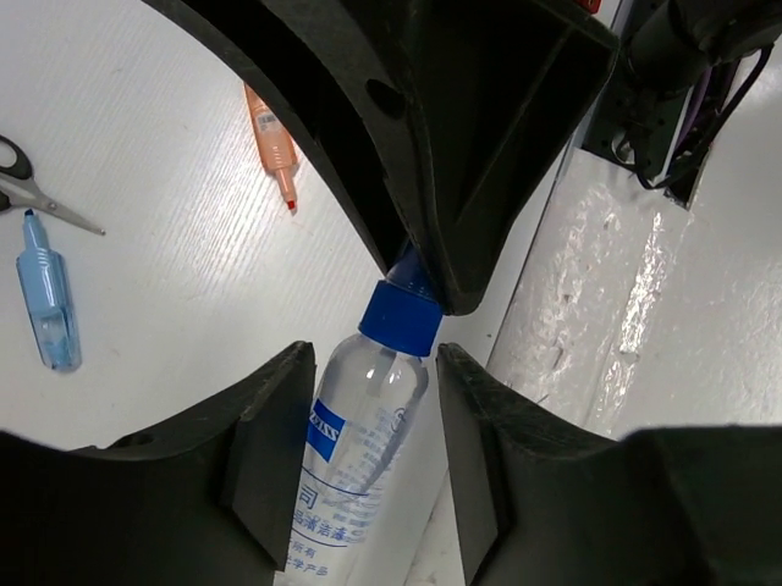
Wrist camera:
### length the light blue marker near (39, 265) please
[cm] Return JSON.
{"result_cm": 11.7}

